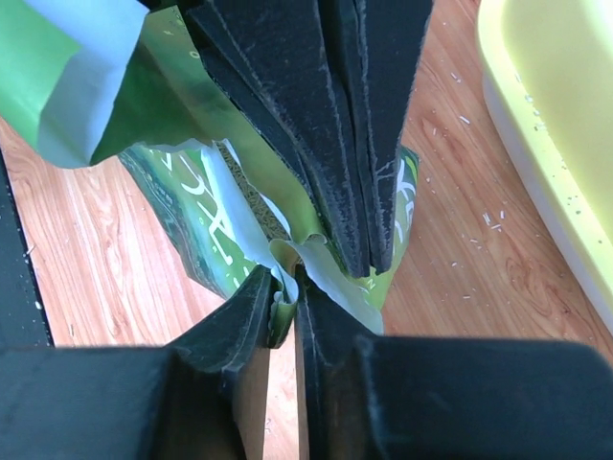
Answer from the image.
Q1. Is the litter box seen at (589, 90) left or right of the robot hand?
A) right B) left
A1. A)

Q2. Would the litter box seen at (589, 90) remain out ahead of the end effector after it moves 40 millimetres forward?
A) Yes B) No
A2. A)

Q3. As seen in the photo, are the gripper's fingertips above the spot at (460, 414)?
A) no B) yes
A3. B)

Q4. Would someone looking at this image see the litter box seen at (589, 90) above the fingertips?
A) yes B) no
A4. A)

